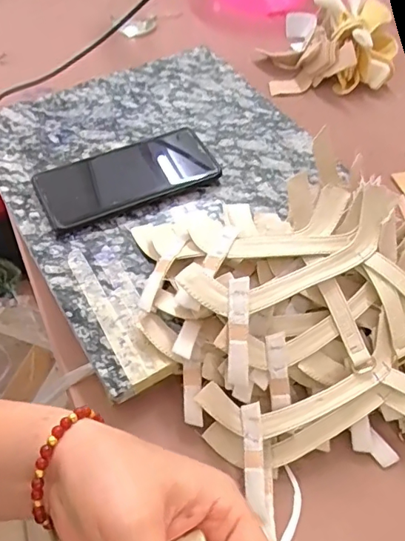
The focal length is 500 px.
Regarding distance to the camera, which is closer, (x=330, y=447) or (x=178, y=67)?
(x=330, y=447)

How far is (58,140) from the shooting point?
1.640 ft

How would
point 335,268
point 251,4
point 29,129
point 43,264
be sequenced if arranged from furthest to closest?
point 251,4
point 29,129
point 43,264
point 335,268

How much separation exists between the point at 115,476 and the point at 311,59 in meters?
0.570

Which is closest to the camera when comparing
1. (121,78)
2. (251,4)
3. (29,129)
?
(29,129)

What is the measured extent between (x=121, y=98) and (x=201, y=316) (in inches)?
12.00

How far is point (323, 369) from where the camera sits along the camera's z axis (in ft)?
1.126

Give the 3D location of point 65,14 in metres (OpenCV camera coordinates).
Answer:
(-0.230, -0.427, 0.859)

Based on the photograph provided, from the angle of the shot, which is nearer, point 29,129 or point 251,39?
point 29,129

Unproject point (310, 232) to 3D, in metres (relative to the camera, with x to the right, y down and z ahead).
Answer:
(0.077, -0.026, 0.357)

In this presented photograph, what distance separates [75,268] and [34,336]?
34.60 inches

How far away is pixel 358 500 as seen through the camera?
338 millimetres

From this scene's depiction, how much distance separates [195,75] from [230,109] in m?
0.071

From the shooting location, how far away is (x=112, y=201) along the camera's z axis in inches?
17.23

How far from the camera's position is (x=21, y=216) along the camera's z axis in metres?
0.442

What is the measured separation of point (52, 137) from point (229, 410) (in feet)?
1.068

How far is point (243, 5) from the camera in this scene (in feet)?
2.471

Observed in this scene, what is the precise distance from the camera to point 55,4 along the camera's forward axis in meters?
0.825

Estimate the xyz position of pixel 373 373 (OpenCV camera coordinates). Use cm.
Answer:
(11.8, 7.1, 34.1)

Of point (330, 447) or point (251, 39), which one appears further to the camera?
point (251, 39)

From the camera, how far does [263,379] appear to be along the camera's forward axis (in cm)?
33.5

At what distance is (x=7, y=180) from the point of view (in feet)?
1.525

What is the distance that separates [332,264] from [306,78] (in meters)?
0.378
